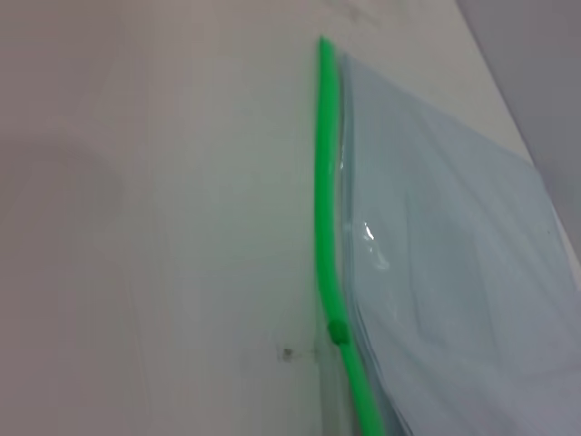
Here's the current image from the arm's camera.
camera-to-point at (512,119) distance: 50.0 cm
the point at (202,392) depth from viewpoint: 20.5 cm
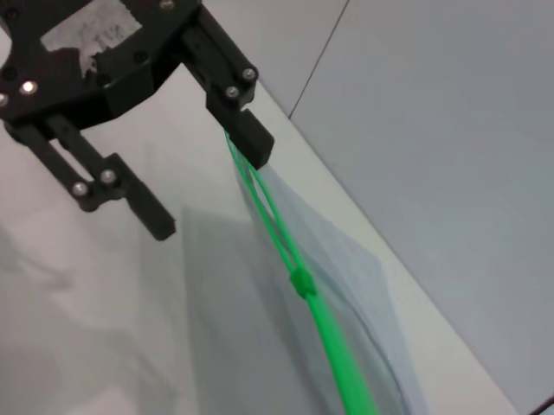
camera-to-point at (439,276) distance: 47.6 cm
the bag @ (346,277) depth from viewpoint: 46.0 cm
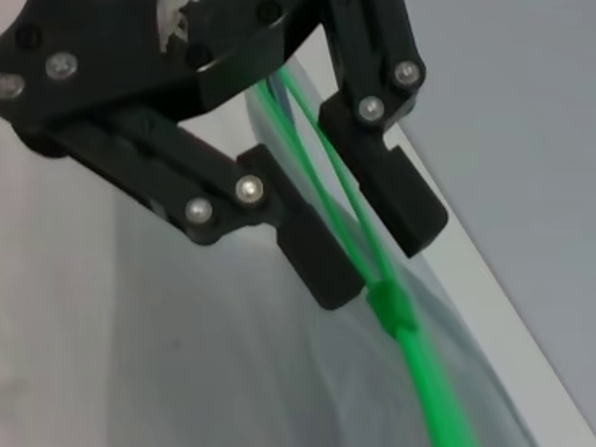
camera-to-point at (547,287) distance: 51.3 cm
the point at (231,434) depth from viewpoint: 37.0 cm
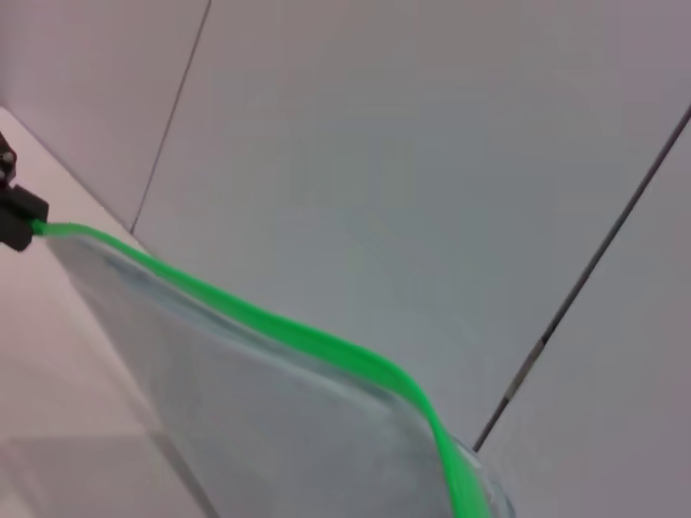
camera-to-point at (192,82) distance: 58.2 cm
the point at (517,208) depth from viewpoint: 40.3 cm
